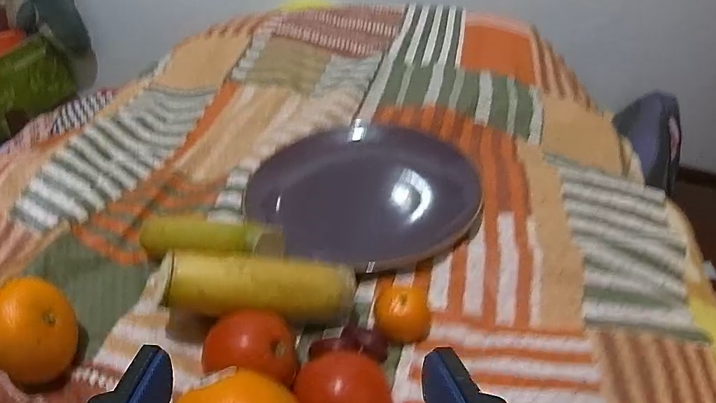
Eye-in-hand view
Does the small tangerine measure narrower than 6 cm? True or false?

True.

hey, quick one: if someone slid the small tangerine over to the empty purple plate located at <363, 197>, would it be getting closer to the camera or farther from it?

Farther.

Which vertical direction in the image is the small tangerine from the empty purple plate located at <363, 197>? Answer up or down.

Down.

